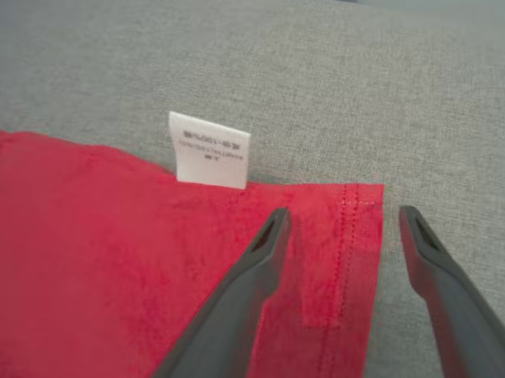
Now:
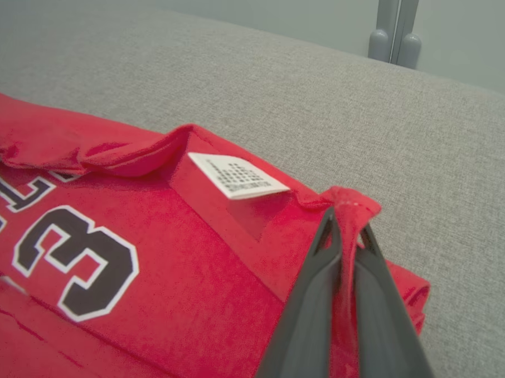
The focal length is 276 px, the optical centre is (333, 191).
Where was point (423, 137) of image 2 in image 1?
[345, 154]
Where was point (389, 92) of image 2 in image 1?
[293, 70]
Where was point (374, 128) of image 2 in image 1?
[271, 152]
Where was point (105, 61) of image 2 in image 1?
out of view
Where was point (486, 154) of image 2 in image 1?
[437, 167]
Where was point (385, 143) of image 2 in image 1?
[290, 180]
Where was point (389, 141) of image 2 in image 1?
[296, 174]
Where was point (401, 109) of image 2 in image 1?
[312, 104]
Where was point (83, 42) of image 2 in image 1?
out of view
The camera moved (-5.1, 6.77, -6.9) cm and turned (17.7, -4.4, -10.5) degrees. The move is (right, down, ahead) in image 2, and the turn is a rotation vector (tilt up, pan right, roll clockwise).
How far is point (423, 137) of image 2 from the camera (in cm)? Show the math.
Match in image 1: (345, 154)
Lens distortion: small
Without the rotation = (345, 154) rotated by (-17.7, 4.4, 10.5) degrees = (365, 244)
Disparity in y = 244 − 137 = 107 px
Pixels from centre = 244 − 191 = 53 px
Depth = (focal length × move down − pixels from centre × move ahead) ÷ disparity = (276 × 6.77 − 53 × (-6.9)) ÷ 107 = (1868.52 − (-365.7)) ÷ 107 = 2234.22 ÷ 107 = 20.9 cm
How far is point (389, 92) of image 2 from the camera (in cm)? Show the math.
Match in image 1: (293, 70)
Lens distortion: small
Without the rotation = (293, 70) rotated by (-17.7, 4.4, 10.5) degrees = (330, 159)
Disparity in y = 159 − 92 = 67 px
Pixels from centre = 159 − 191 = -32 px
Depth = (focal length × move down − pixels from centre × move ahead) ÷ disparity = (276 × 6.77 − (-32) × (-6.9)) ÷ 67 = (1868.52 − 220.8) ÷ 67 = 1647.72 ÷ 67 = 24.6 cm
